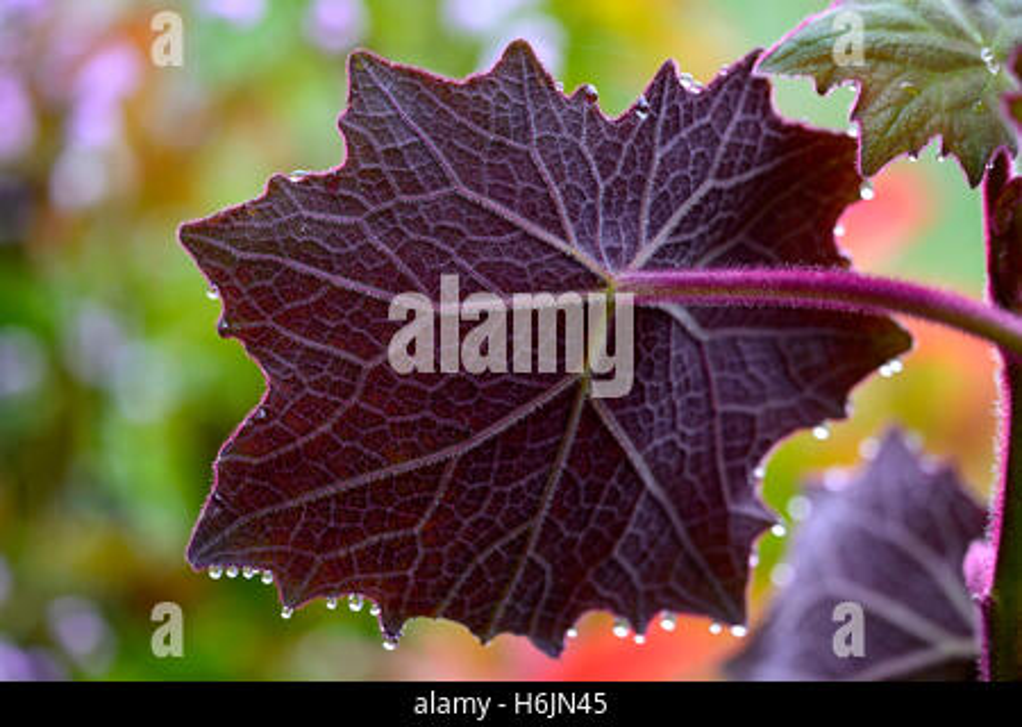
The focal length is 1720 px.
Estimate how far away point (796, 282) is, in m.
0.165
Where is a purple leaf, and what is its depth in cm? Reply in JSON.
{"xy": [516, 437], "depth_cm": 17.4}
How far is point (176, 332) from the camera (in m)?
0.310
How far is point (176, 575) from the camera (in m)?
0.289
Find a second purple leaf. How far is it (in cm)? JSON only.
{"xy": [875, 580], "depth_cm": 22.1}
